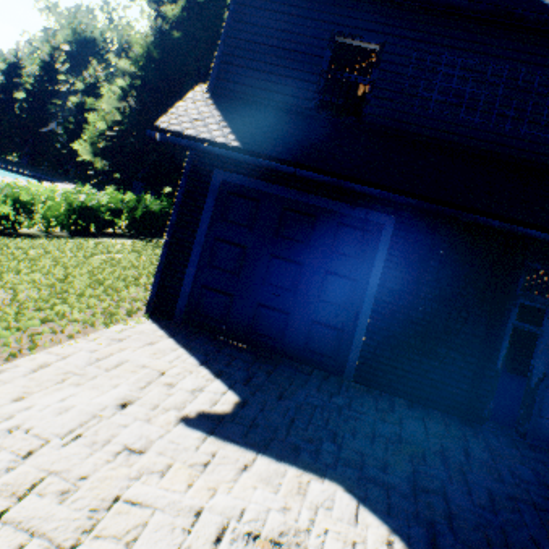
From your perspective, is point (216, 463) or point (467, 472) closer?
point (216, 463)

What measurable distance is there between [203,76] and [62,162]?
23038mm

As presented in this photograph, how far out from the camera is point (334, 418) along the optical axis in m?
7.70

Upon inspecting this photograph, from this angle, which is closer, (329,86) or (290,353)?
(290,353)

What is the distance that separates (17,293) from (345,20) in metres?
7.89

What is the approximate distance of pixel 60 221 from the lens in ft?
68.1

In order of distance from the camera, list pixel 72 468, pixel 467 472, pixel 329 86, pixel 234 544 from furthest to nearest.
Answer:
pixel 329 86 > pixel 467 472 > pixel 72 468 > pixel 234 544

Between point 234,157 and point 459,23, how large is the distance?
470cm

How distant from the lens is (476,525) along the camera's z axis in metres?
5.91

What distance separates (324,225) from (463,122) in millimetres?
3072

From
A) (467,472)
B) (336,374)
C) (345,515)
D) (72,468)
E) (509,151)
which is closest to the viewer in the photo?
(72,468)

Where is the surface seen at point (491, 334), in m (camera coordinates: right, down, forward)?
(3.70, 0.96, 8.90)

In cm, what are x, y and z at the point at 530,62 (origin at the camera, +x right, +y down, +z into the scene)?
(444, -367, 829)

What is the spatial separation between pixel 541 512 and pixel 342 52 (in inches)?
592

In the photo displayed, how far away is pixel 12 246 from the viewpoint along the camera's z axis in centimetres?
1542

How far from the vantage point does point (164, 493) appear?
16.5ft

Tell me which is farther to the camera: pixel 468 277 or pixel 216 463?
pixel 468 277

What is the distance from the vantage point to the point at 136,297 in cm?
1101

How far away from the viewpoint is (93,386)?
6.69m

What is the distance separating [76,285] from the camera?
1077 cm

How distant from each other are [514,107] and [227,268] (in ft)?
19.3

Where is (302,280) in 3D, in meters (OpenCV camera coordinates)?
(0.53, 0.06, 9.60)

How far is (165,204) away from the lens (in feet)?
98.8
